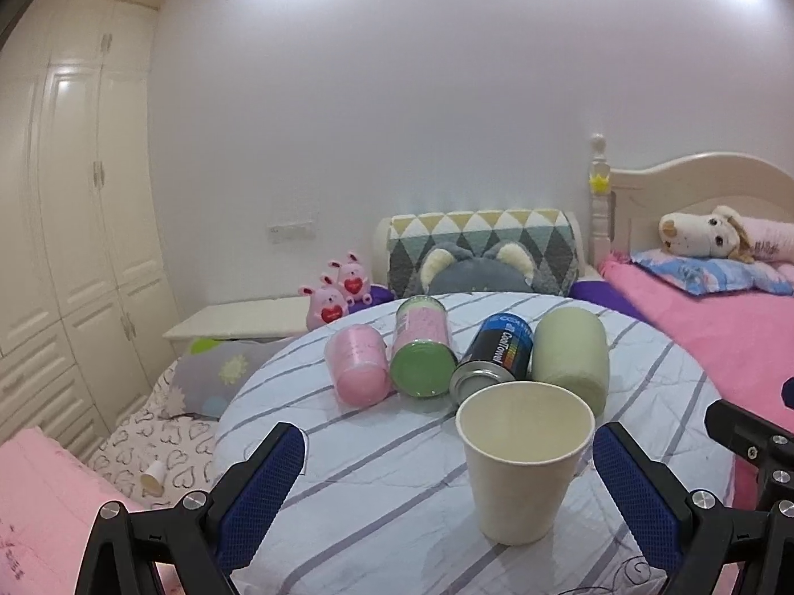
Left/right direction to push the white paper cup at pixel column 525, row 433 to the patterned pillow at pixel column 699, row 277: right.
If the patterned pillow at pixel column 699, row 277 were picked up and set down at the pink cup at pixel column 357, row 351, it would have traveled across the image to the left.
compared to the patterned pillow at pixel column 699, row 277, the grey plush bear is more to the left in this shot.
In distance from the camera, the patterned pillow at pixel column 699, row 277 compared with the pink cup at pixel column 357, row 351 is farther.
